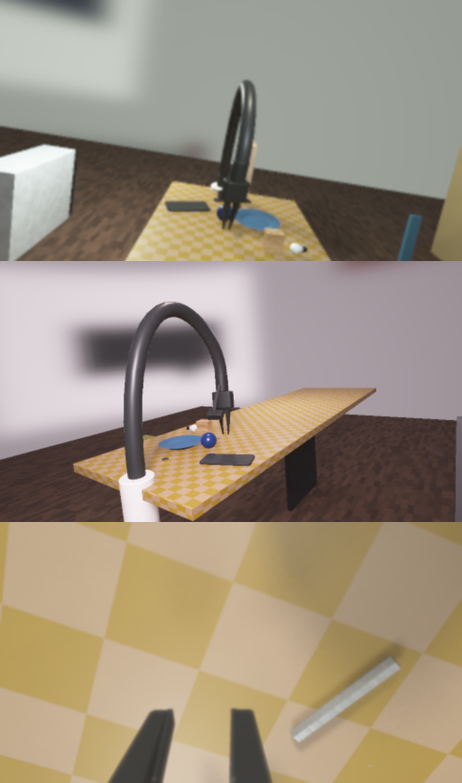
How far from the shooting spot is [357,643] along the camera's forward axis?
0.352 ft

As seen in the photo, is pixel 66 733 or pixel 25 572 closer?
pixel 25 572

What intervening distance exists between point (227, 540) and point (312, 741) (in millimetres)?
73

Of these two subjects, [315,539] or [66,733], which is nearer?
[315,539]

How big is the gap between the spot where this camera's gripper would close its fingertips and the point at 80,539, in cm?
5.7

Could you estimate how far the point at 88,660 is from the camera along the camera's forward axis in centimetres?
11.3

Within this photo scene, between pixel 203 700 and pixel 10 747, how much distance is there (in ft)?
0.241

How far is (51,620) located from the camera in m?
0.107

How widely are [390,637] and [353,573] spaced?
2.3cm

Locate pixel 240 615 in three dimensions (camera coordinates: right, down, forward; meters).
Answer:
(0.003, -0.011, 0.105)

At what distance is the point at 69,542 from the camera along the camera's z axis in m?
0.097

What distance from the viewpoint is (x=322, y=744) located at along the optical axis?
12.5cm

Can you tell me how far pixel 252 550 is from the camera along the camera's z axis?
9.6 cm

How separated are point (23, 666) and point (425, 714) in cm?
12.9

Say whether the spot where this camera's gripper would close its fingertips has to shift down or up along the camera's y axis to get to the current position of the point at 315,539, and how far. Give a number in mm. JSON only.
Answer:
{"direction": "up", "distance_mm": 46}

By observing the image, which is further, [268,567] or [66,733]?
[66,733]

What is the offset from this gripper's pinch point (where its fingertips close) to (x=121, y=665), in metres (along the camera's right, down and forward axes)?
(-0.027, -0.013, 0.018)

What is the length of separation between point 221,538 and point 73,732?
8.4 centimetres

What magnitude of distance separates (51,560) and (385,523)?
0.088m

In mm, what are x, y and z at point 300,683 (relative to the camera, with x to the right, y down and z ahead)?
(22, 10, 114)

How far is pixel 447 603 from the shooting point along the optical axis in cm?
10.1

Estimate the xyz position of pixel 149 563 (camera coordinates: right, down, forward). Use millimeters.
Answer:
(-22, -24, 99)

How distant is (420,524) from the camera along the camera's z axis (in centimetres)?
9.2

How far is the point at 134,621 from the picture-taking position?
0.107 m

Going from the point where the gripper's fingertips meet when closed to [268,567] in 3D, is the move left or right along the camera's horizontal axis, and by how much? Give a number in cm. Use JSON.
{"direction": "right", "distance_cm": 1.7}
